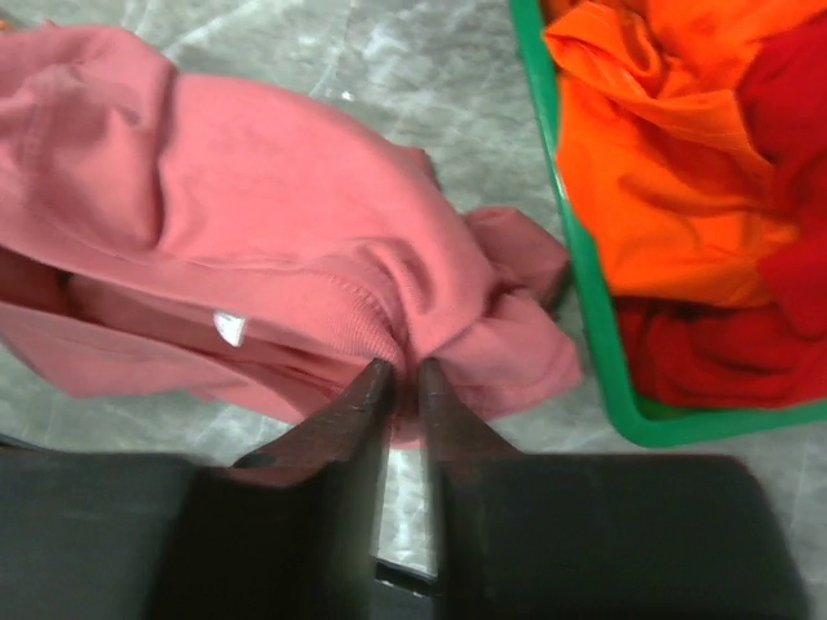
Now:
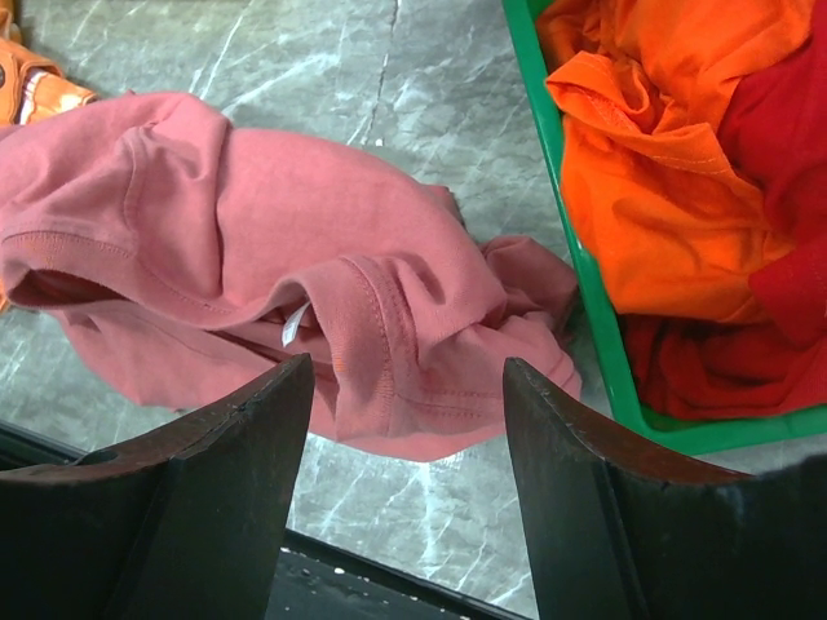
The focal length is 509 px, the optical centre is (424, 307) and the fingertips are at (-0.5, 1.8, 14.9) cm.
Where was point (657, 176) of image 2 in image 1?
[661, 147]
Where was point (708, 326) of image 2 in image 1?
[703, 308]
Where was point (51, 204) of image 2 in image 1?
out of view
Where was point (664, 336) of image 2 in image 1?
[654, 316]
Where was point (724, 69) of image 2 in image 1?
[745, 29]
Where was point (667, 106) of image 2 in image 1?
[673, 69]
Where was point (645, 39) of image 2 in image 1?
out of view
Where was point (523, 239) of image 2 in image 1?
[509, 211]
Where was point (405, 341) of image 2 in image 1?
[393, 340]
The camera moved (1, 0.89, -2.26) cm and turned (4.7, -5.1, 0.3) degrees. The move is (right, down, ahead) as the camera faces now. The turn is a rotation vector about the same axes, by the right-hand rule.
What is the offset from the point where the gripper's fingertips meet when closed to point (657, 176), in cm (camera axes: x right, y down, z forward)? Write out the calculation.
In image 1: (661, 147)
Lens distortion: small
With the camera's turn undone = (661, 147) rotated by (-4.7, 5.1, -0.3) degrees = (712, 184)
Parallax in x = 712 − 657 = 55 px
Pixels from centre = 712 − 424 = 288 px
Depth = (focal length × move right − pixels from centre × move ahead) ÷ parallax = (509 × 1 − 288 × (-2.26)) ÷ 55 = (509 − (-650.88)) ÷ 55 = 1159.88 ÷ 55 = 21.1 cm
Right of the camera = (x − centre x) × depth ÷ focal length = (657 − 424) × 21.1 ÷ 509 = 9.7 cm
Down from the camera = (y − centre y) × depth ÷ focal length = (176 − 307) × 21.1 ÷ 509 = -5.4 cm
Offset = (right, down, depth) − fingertips = (9.7, -5.4, 21.1) − (-0.5, 1.8, 14.9) = (10.2, -7.2, 6.2) cm
Between the fingers? no
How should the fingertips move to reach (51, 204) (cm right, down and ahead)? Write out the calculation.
In image 1: out of view, so can't triangulate
Depth ≈ 21.8 cm
Right of the camera ≈ -16.2 cm
Down from the camera ≈ -4.5 cm
Offset = (right, down, depth) − fingertips = (-16.2, -4.5, 21.8) − (-0.5, 1.8, 14.9) = (-15.7, -6.3, 6.9) cm
Between the fingers? no
